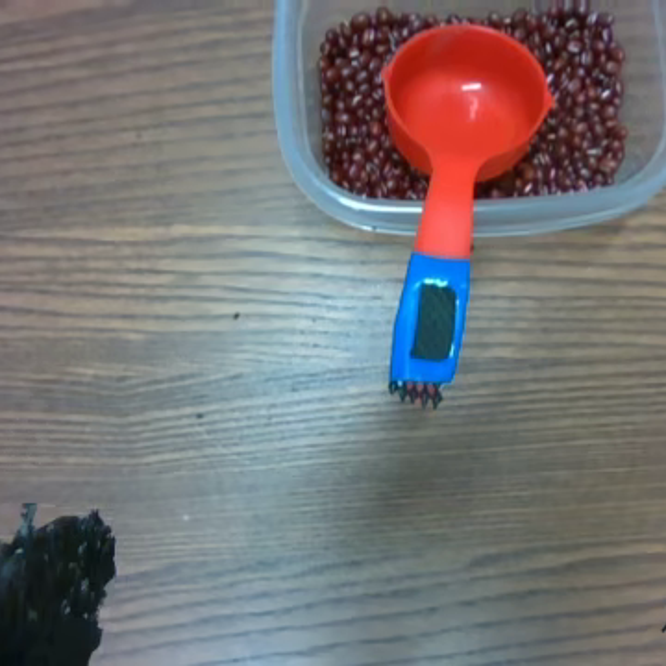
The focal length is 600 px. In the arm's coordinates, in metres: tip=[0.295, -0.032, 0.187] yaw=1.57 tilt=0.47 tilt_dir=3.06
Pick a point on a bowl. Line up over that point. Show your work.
Bowl: pixel (652, 100)
Where the gripper would land: (390, 416)
Error right in the image ≈ 0.105 m
Error up in the image ≈ 0.133 m
Image right, in the arm's axes = (cos(yaw), sin(yaw)) = (cos(1.57), sin(1.57)) = (0.001, 1.000)
Image up, in the arm's axes = (-sin(yaw), cos(yaw)) = (-1.000, 0.001)
Move = error right * image right + error up * image up = 0.105 * (0.001, 1.000) + 0.133 * (-1.000, 0.001) = (-0.133, 0.105) m
New position = tip + move = (0.295, -0.032) + (-0.133, 0.105) = (0.162, 0.073) m
Length of the move = sqrt((-0.133)^2 + 0.105^2) = 0.169 m
Lined up to begin with (within 0.02 m)? 0.169 >= 0.02, so no
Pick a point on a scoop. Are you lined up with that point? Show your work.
Scoop: pixel (470, 102)
Where the gripper would land: (390, 416)
Error right in the image ≈ 0.034 m
Error up in the image ≈ 0.140 m
Image right, in the arm's axes = (cos(yaw), sin(yaw)) = (cos(1.57), sin(1.57)) = (0.001, 1.000)
Image up, in the arm's axes = (-sin(yaw), cos(yaw)) = (-1.000, 0.001)
Move = error right * image right + error up * image up = 0.034 * (0.001, 1.000) + 0.140 * (-1.000, 0.001) = (-0.140, 0.034) m
New position = tip + move = (0.295, -0.032) + (-0.140, 0.034) = (0.155, 0.002) m
Length of the move = sqrt((-0.140)^2 + 0.034^2) = 0.144 m
Lined up (within 0.02 m)? 0.144 >= 0.02, so no
